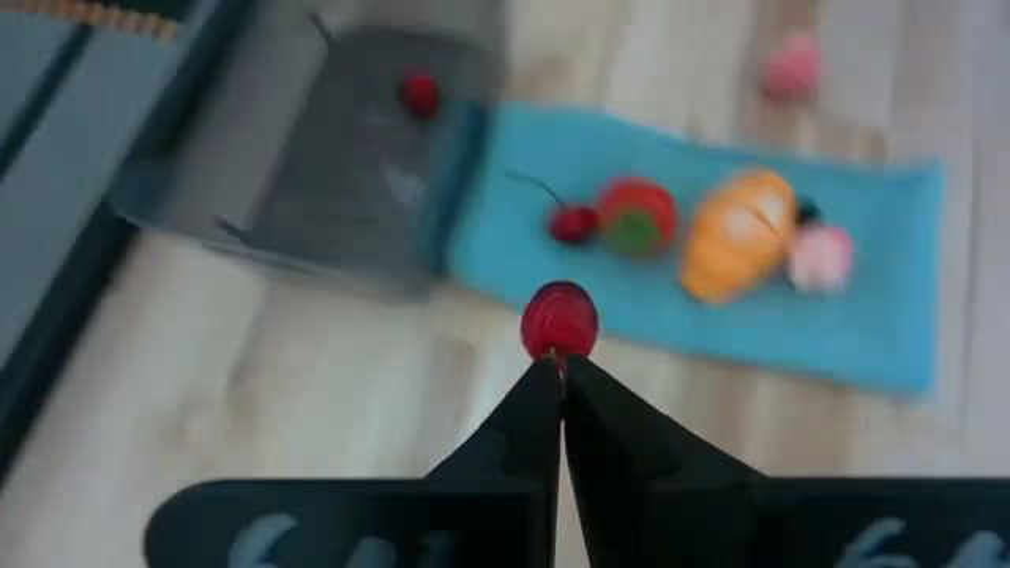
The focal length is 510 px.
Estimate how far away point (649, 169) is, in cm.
27.1
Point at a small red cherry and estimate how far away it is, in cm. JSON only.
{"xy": [573, 226], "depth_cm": 25.5}
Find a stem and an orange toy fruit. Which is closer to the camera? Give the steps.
Stem: pixel (513, 174), depth ~ 26.5 cm
Orange toy fruit: pixel (745, 218), depth ~ 23.0 cm
Compare the depths: 23.0 < 26.5
Answer: orange toy fruit
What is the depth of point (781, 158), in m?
0.27
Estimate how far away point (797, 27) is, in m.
0.30
